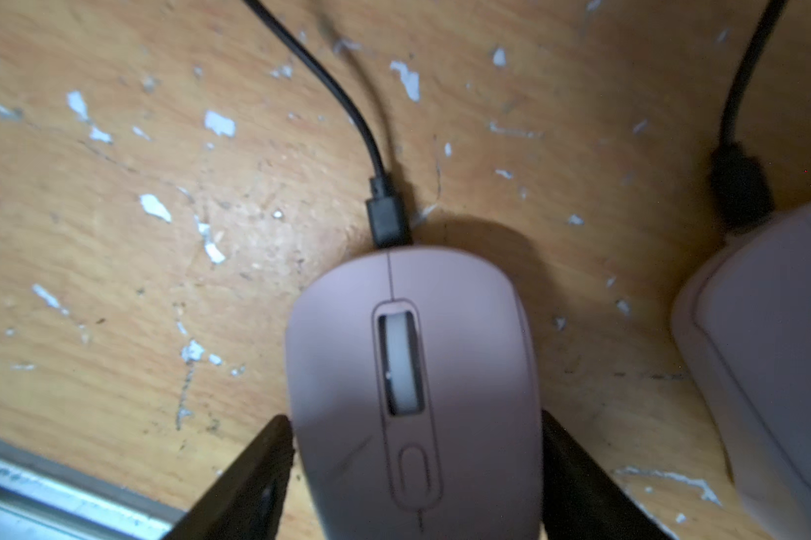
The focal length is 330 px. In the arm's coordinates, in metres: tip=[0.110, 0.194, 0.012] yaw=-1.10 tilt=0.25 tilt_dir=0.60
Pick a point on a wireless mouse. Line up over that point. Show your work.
Wireless mouse: pixel (771, 309)
Spot straight below the gripper: (418, 411)
Gap right in the image ≈ 0.074 m
Gap up in the image ≈ 0.043 m
Image right, in the arm's axes = (cos(yaw), sin(yaw)) = (cos(-1.10), sin(-1.10)) = (0.454, -0.891)
Image up, in the arm's axes = (-sin(yaw), cos(yaw)) = (0.891, 0.454)
Move = gap right · image right + gap up · image up = 0.074 · (0.454, -0.891) + 0.043 · (0.891, 0.454) = (0.072, -0.046) m
New position = tip + move = (0.110, 0.194) + (0.072, -0.046) = (0.182, 0.148) m
Length of the move = √(0.072² + (-0.046)²) = 0.085 m
Already lined up (within 0.02 m)? 0.085 ≥ 0.02, so no
